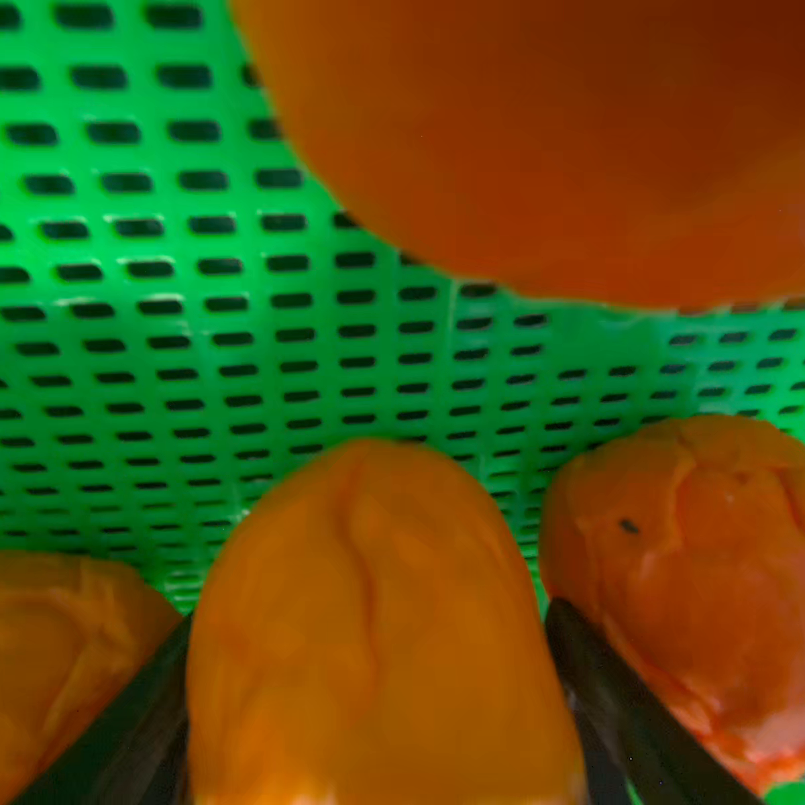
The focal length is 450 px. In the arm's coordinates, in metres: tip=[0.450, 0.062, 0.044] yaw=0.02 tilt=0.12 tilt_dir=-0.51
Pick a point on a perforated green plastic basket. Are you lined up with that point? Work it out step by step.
Perforated green plastic basket: at (63, 314)
Where the gripper would land: (362, 532)
Error right in the image ≈ -0.055 m
Error up in the image ≈ 0.059 m
Image right, in the arm's axes = (cos(yaw), sin(yaw)) = (cos(0.02), sin(0.02)) = (1.000, 0.020)
Image up, in the arm's axes = (-sin(yaw), cos(yaw)) = (-0.020, 1.000)
Move = error right × image right + error up × image up = -0.055 × (1.000, 0.020) + 0.059 × (-0.020, 1.000) = (-0.056, 0.058) m
New position = tip + move = (0.450, 0.062) + (-0.056, 0.058) = (0.394, 0.120) m
Length of the move = √((-0.056)² + 0.058²) = 0.081 m
Lined up (within 0.02 m)? 0.081 ≥ 0.02, so no
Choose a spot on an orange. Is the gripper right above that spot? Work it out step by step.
Orange: at (371, 680)
Where the gripper would land: (362, 532)
Error right in the image ≈ -0.002 m
Error up in the image ≈ 0.026 m, ignoring height (the point only appears below the landing spot because of the viewpoint)
Image right, in the arm's axes = (cos(yaw), sin(yaw)) = (cos(0.02), sin(0.02)) = (1.000, 0.020)
Image up, in the arm's axes = (-sin(yaw), cos(yaw)) = (-0.020, 1.000)
Move = error right × image right + error up × image up = -0.002 × (1.000, 0.020) + 0.026 × (-0.020, 1.000) = (-0.003, 0.026) m
New position = tip + move = (0.450, 0.062) + (-0.003, 0.026) = (0.447, 0.088) m
Length of the move = √((-0.003)² + 0.026²) = 0.026 m
Lined up (within 0.02 m)? 0.026 ≥ 0.02, so no
